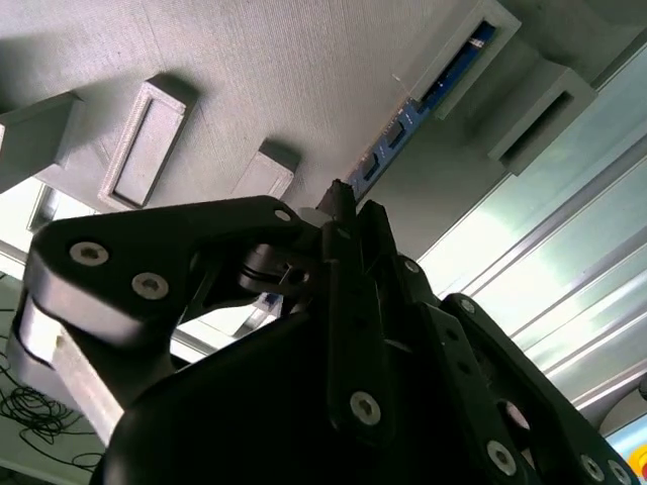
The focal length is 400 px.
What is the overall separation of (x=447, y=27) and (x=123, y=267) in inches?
4.96

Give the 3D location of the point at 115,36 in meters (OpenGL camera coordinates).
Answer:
(-0.075, 0.074, -0.144)

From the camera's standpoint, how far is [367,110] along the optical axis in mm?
156

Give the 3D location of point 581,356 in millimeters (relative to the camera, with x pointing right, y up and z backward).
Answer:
(151, -68, -230)

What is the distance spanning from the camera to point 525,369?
96 mm

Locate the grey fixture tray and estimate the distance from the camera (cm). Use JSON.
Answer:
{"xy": [254, 81], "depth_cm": 15.1}

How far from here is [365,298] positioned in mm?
89

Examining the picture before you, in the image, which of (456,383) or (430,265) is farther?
(430,265)

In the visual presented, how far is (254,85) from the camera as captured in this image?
0.497ft

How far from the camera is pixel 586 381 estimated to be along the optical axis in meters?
0.241

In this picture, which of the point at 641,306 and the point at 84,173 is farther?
the point at 641,306

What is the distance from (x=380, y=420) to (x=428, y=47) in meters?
0.128

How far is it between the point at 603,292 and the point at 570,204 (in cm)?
6.1

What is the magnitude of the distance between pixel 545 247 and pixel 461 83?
106 millimetres

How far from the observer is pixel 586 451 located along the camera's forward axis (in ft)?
0.255

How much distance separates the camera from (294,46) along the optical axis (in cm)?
14.4

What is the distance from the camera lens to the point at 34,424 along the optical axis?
1567 mm

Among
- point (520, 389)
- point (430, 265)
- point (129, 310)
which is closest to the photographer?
point (129, 310)
